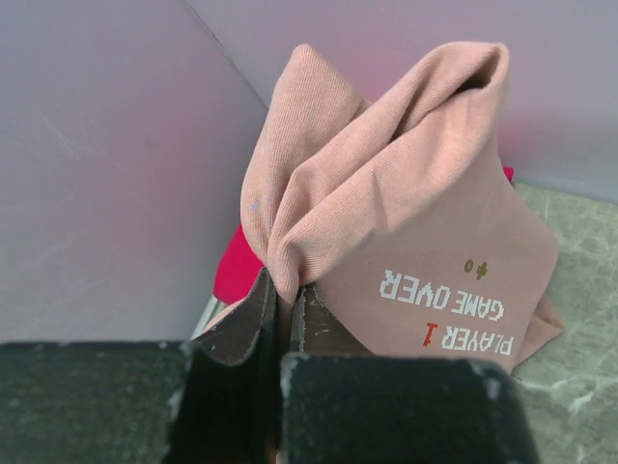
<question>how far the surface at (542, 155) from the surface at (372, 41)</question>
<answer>15.9 cm</answer>
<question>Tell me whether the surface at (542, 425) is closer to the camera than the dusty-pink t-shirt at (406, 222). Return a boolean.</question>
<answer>false</answer>
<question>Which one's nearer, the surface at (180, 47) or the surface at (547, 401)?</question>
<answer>the surface at (547, 401)</answer>
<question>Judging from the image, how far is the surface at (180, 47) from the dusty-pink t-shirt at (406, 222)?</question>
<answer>31.1 cm</answer>
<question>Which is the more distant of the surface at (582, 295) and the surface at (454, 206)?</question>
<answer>the surface at (582, 295)</answer>
